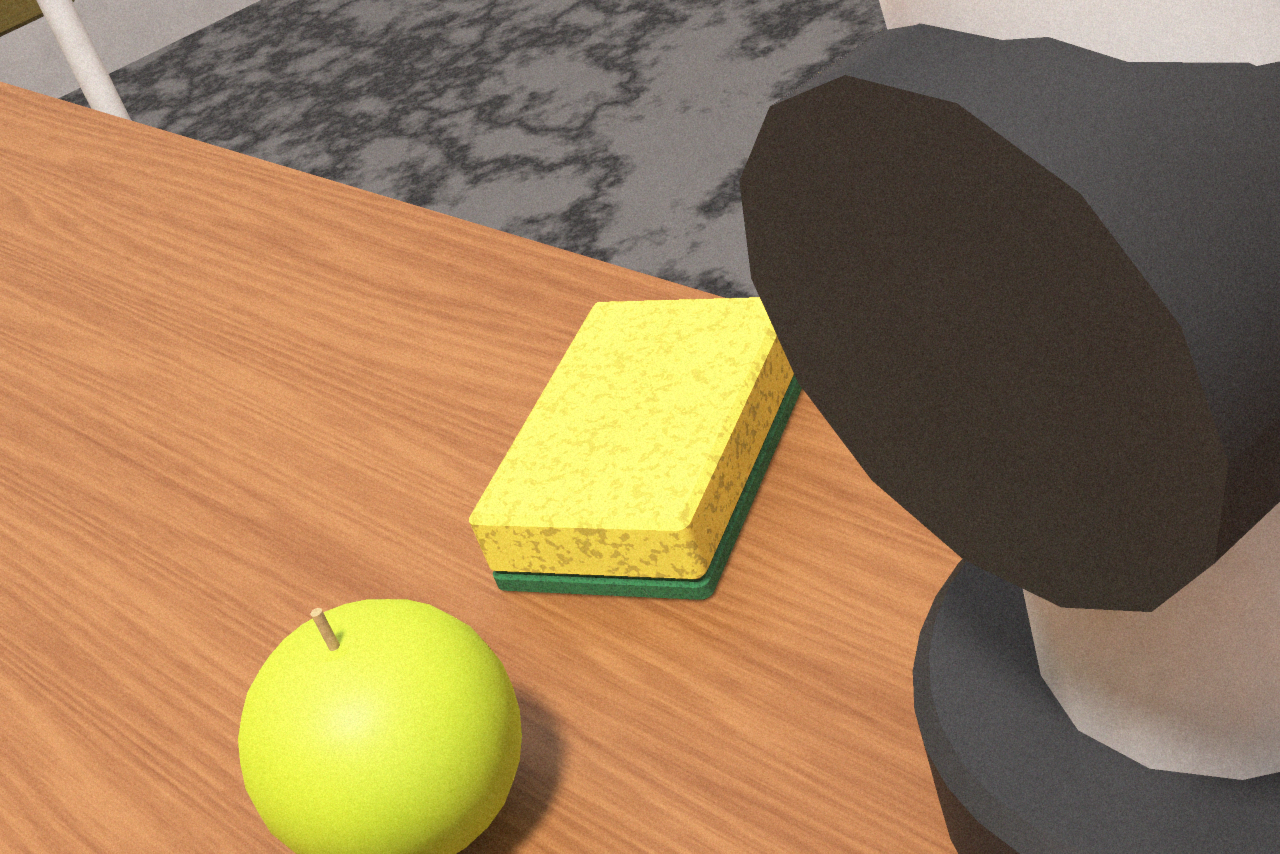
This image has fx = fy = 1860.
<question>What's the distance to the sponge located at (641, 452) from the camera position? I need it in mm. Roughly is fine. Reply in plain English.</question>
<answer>463 millimetres or so.</answer>
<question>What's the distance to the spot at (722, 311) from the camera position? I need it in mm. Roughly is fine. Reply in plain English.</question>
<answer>503 millimetres or so.</answer>
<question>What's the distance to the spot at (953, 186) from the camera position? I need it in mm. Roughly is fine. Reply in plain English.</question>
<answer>252 millimetres or so.</answer>
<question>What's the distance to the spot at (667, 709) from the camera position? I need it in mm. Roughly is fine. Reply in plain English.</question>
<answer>427 millimetres or so.</answer>
